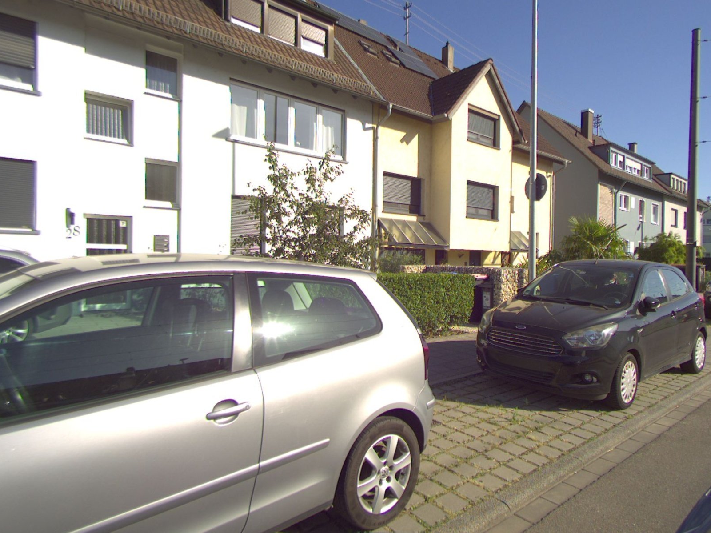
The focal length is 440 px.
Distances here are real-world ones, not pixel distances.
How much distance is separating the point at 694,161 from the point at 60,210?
20.0 meters

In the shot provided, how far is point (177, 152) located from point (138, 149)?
87cm

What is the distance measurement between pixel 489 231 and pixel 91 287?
53.9 ft

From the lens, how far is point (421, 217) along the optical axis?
16.0 meters

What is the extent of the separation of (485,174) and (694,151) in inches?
306

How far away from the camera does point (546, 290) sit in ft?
17.9

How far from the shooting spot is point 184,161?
432 inches

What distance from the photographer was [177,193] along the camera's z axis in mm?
11059

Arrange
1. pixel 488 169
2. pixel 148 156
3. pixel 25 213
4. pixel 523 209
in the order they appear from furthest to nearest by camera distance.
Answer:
pixel 523 209 > pixel 488 169 > pixel 148 156 > pixel 25 213

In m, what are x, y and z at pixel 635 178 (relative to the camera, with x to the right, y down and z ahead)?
(17.61, -5.33, 26.81)

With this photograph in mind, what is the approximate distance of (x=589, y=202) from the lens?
25.8 meters

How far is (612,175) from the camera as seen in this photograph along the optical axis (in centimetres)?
2628

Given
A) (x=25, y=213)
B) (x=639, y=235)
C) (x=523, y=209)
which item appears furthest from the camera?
(x=639, y=235)

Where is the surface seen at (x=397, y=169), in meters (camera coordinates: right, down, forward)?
(1.49, -3.23, 15.21)

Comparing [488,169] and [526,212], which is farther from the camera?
[526,212]

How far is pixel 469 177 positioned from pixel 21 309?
15910 mm

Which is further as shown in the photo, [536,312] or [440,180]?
[440,180]

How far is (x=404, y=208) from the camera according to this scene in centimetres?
1577

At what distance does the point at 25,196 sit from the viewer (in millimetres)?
9223

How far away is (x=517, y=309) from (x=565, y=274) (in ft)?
3.70

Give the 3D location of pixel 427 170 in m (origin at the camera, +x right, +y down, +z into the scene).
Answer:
(2.68, -3.41, 16.11)

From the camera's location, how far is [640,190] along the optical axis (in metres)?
29.2

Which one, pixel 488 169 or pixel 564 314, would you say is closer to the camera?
pixel 564 314
